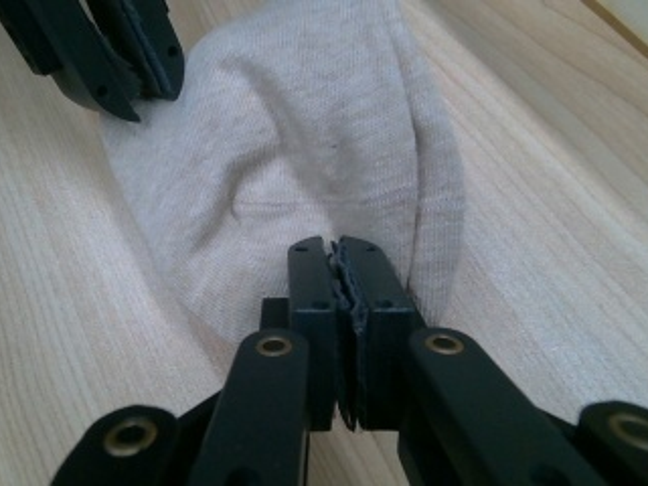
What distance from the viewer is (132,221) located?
0.129 meters

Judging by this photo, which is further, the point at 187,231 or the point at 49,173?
the point at 49,173

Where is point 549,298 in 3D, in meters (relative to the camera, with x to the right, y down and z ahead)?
(0.059, 0.015, 0.119)

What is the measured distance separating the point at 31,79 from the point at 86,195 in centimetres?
5.5

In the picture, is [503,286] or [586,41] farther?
[586,41]

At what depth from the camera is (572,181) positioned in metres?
0.130

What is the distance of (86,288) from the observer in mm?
122

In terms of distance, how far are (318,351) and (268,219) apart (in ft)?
0.152

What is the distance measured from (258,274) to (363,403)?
0.142 feet

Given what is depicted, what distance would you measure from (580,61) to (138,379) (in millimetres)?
163

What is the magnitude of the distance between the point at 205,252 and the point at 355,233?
35 millimetres

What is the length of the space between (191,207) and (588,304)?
0.340ft

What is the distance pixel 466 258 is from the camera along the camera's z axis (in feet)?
0.404

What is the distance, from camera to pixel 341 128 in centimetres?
9.8

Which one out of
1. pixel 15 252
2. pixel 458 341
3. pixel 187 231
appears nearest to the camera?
pixel 458 341

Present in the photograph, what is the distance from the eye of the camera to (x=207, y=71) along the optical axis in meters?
0.111

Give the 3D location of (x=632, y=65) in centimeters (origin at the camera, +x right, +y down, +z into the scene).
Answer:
(9.5, -5.5, 14.2)

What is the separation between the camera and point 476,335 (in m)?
0.116

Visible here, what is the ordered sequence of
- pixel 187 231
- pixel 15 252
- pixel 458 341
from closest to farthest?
pixel 458 341
pixel 187 231
pixel 15 252

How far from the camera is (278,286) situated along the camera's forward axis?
9.9 centimetres

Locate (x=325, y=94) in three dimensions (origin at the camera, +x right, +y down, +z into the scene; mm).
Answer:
(0, -33, 97)

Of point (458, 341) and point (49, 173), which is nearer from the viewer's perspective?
point (458, 341)

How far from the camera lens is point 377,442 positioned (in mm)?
108
